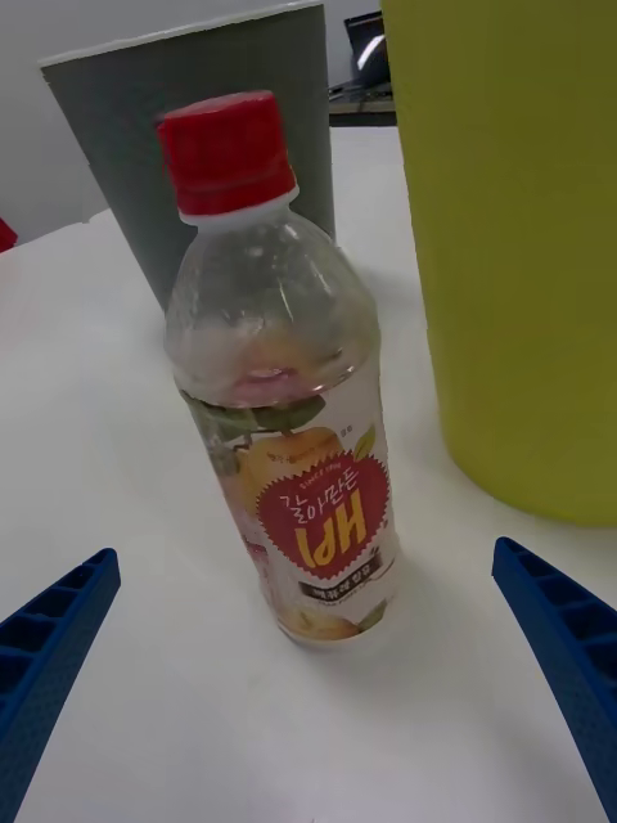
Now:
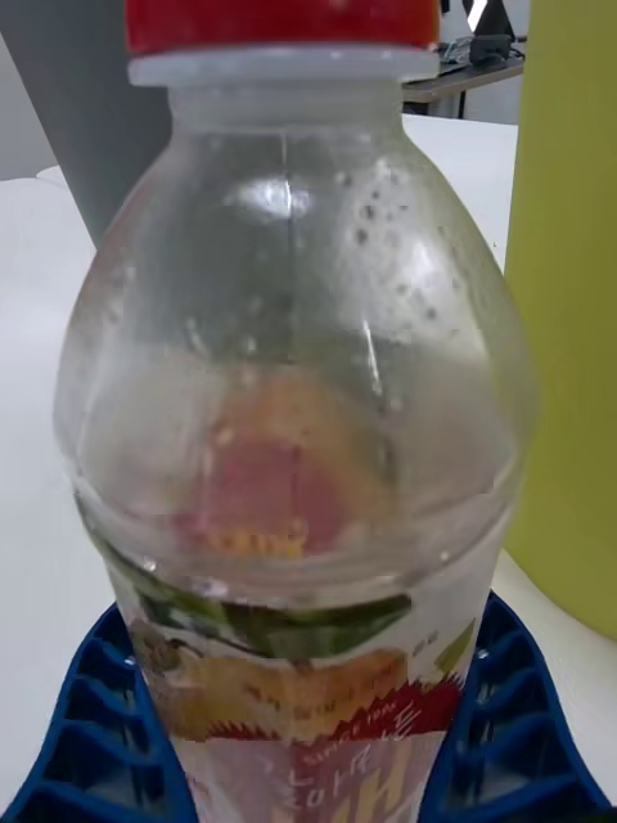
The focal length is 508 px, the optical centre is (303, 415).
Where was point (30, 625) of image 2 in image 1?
[119, 532]
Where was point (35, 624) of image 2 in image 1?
[122, 531]
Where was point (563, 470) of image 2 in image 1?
[466, 385]
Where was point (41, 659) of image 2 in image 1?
[129, 550]
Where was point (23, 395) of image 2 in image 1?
[98, 390]
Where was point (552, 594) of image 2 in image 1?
[488, 489]
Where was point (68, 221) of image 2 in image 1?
[118, 255]
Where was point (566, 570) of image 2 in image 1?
[489, 465]
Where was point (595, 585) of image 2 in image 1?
[507, 471]
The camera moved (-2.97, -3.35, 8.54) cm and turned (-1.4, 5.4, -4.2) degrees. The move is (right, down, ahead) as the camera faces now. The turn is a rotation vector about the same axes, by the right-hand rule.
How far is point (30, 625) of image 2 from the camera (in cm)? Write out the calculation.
Same point in image 1: (119, 532)
Lens distortion: small
Corrected for the turn = (119, 532) rotated by (1.4, -5.4, 4.2) degrees = (56, 507)
Shift in y = 507 − 625 = -118 px
Pixels from centre = 507 − 415 = 92 px
Depth = (focal length × move down − pixels from centre × move ahead) ÷ shift = (508 × (-3.35) − 92 × 8.54) ÷ (-118) = (-1701.8 − 785.68) ÷ (-118) = -2487.48 ÷ (-118) = 21.1 cm
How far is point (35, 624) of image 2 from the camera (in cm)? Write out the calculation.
Same point in image 1: (122, 531)
Lens distortion: small
Corrected for the turn = (122, 531) rotated by (1.4, -5.4, 4.2) degrees = (59, 507)
Shift in y = 507 − 624 = -117 px
Pixels from centre = 507 − 415 = 92 px
Depth = (focal length × move down − pixels from centre × move ahead) ÷ shift = (508 × (-3.35) − 92 × 8.54) ÷ (-117) = (-1701.8 − 785.68) ÷ (-117) = -2487.48 ÷ (-117) = 21.3 cm
